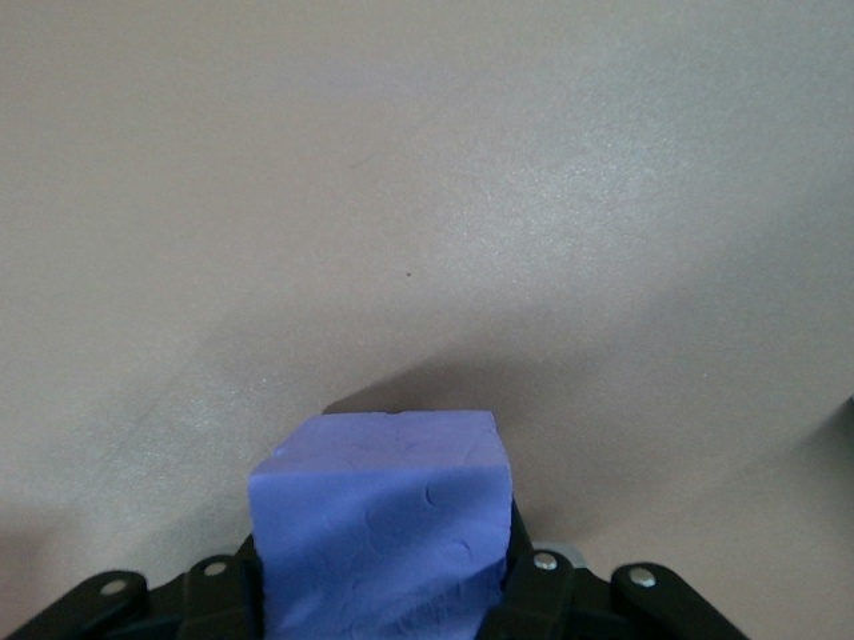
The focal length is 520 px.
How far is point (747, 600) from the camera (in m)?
0.169
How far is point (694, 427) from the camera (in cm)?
16.8
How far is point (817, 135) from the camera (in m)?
0.161
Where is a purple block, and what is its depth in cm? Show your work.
Location: (380, 510)
Edge pixels: (254, 525), (509, 525)
Size in the image = 509 - 254 = 255 px
True size ≈ 5.7 cm
Depth = focal length * true size / size in the image = 520 * 5.7 / 255 = 11.6 cm
